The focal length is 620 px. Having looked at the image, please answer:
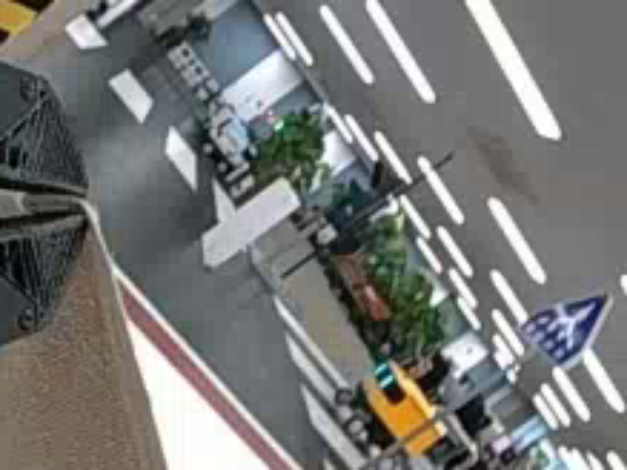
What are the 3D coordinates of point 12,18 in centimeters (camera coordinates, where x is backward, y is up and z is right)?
(-188.8, 68.2, -94.9)

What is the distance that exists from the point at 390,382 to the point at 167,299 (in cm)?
315.7

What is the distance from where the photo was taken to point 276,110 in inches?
294.86

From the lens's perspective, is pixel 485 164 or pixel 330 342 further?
pixel 330 342

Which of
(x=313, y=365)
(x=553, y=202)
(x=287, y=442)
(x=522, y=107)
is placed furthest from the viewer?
(x=313, y=365)

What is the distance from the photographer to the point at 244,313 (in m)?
5.050

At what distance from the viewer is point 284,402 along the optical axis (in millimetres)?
4448

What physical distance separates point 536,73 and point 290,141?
3.665m

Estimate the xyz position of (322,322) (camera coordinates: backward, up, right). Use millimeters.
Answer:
(-7724, -1069, 99)

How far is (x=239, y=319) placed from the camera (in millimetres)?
4832

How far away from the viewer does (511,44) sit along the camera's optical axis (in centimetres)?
414.8

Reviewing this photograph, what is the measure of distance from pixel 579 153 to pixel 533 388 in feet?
14.946

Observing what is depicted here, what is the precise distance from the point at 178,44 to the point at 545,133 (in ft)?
14.834

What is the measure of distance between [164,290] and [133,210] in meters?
0.729

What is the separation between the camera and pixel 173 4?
727.9 cm

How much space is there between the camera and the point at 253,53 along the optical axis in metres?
7.502

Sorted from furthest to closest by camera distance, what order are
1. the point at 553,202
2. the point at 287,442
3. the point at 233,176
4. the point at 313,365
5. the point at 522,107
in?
the point at 233,176, the point at 313,365, the point at 553,202, the point at 522,107, the point at 287,442

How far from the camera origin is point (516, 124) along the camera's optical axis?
509.9 centimetres

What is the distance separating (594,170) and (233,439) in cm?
427.1

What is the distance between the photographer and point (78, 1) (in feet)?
7.324

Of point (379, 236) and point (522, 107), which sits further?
point (379, 236)

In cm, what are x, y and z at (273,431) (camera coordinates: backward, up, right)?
(-381.7, -118.7, -24.6)

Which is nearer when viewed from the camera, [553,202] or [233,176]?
[553,202]
